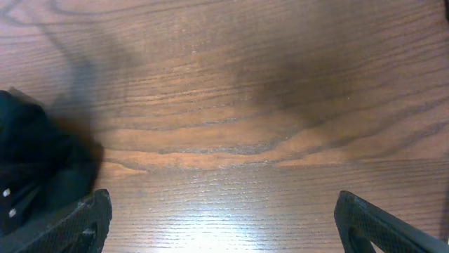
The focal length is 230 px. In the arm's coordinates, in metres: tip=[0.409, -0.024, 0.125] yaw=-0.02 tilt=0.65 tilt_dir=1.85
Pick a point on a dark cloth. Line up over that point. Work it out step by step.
Dark cloth: pixel (58, 178)
Spot straight below the gripper: (253, 186)
Offset right in the picture: about -0.206 m
Offset up in the picture: about 0.005 m
Picture right, in the arm's axes = (cos(yaw), sin(yaw)) = (cos(-0.02), sin(-0.02)) = (1.000, -0.020)
Picture up, in the arm's axes = (-sin(yaw), cos(yaw)) = (0.020, 1.000)
Move = offset right * picture right + offset up * picture up = -0.206 * (1.000, -0.020) + 0.005 * (0.020, 1.000) = (-0.206, 0.009) m
Target = tip + move = (0.409, -0.024) + (-0.206, 0.009) = (0.203, -0.015) m
Distance to move = sqrt((-0.206)^2 + 0.009^2) = 0.206 m
Lined up before moving (within 0.02 m)? 0.206 >= 0.02, so no
